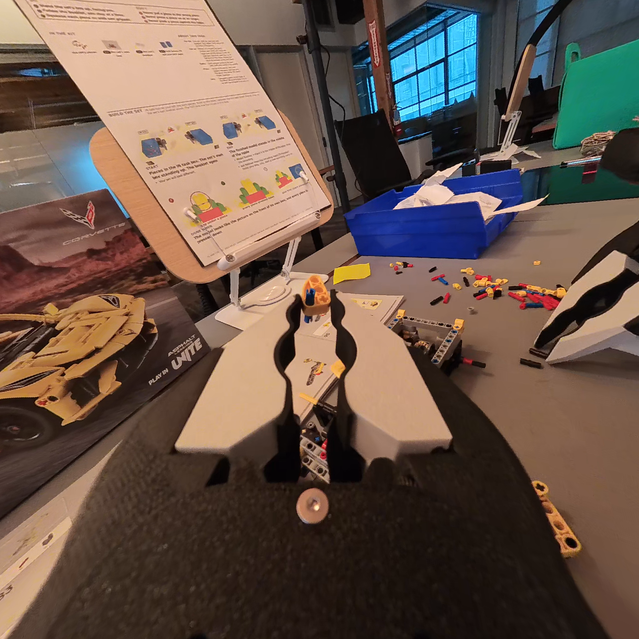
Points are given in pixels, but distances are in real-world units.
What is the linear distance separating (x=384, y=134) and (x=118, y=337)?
1.669 metres

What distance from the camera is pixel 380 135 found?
1464 mm

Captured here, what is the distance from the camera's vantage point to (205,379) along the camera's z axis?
0.081 meters

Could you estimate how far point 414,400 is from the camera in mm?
75

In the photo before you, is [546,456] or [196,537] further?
[546,456]

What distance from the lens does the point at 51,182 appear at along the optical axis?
3.083m

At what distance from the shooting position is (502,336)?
301 millimetres

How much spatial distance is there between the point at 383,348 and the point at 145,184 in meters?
0.429

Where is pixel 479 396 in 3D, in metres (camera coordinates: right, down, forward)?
(0.148, 0.071, 0.248)

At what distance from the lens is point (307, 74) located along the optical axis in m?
4.359

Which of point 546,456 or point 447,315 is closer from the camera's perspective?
point 546,456

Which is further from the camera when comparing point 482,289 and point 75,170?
point 75,170

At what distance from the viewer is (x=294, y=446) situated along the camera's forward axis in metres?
0.232

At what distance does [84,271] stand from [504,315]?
511mm

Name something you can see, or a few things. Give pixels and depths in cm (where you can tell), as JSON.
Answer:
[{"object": "grey table", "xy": [518, 432], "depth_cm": 21.2}, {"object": "partly built model", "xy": [428, 337]}]

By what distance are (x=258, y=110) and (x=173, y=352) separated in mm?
446

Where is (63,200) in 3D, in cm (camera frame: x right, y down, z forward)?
(-29.0, -13.5, 30.4)

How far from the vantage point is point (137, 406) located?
37.0 centimetres
